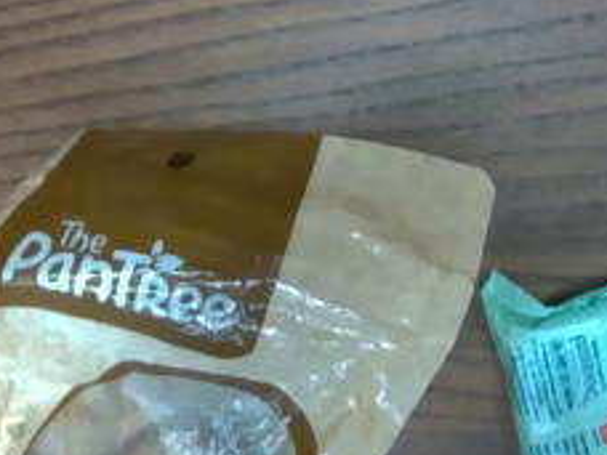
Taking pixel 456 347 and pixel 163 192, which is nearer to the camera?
pixel 163 192

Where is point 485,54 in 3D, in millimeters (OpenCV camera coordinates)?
(52, -49, 245)

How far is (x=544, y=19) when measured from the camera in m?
0.24

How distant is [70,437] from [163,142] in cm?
8.0

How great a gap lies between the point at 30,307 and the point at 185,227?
0.04 meters

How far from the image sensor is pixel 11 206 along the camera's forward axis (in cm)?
21.8

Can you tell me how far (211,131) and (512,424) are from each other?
124 millimetres

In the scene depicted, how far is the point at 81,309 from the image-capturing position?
200mm

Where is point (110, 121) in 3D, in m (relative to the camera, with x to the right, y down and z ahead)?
(-0.058, -0.032, 0.260)

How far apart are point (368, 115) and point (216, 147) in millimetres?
50

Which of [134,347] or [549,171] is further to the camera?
[549,171]

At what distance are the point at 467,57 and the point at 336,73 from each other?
0.04 m

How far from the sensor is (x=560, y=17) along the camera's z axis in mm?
242

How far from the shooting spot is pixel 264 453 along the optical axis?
0.22m

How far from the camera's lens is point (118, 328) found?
0.20 metres

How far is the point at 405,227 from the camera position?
20.3cm

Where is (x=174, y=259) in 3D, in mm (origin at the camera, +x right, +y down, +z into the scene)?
(-29, 7, 198)

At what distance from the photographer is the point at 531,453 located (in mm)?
232

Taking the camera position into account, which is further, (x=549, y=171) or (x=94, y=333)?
(x=549, y=171)

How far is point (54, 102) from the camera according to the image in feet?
0.86

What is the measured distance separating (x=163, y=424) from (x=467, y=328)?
9.3cm
